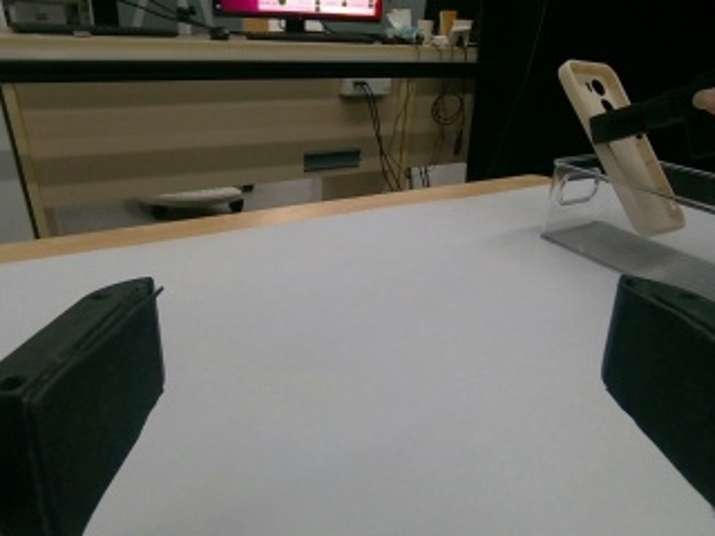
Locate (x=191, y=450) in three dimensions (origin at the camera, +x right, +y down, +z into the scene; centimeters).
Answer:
(-7.5, 8.2, 21.4)

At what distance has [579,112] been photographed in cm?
43.8

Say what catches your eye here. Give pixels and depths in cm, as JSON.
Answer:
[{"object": "phone case", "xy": [626, 157], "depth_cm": 41.3}, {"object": "tray", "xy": [682, 240], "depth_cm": 39.5}]

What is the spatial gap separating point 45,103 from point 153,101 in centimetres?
25.9

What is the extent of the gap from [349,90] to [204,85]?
0.456m

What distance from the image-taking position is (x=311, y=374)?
26.7cm

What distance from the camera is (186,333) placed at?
0.294 m

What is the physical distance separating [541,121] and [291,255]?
3.728 ft

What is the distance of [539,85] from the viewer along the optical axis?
1.308 m

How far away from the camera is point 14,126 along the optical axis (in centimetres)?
115.0

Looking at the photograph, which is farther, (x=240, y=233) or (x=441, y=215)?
(x=441, y=215)

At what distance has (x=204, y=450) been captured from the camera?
0.214 m

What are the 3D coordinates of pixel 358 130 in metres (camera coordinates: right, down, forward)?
(0.001, -0.463, 1.638)

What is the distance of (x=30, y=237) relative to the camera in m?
1.254

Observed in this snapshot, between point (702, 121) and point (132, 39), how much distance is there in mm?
1296

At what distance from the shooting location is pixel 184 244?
1.344 ft

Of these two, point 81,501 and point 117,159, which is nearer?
point 81,501

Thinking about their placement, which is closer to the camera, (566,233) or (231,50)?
(566,233)
